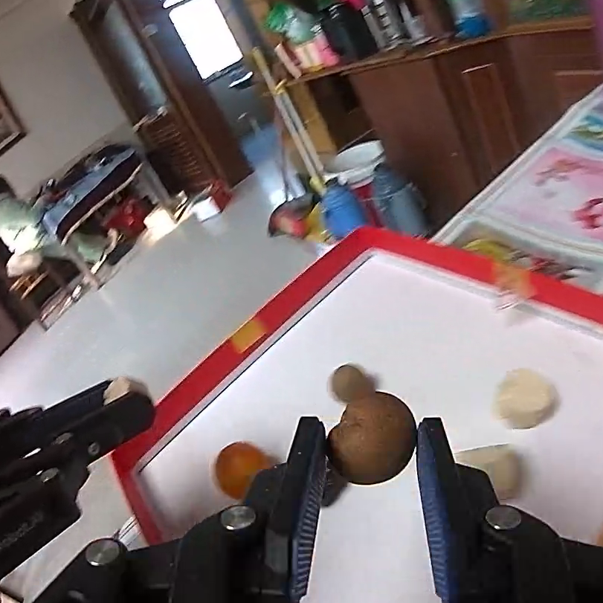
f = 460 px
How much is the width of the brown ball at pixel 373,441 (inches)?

About 0.8 inches.

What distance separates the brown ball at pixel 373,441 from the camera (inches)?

About 4.5 inches.

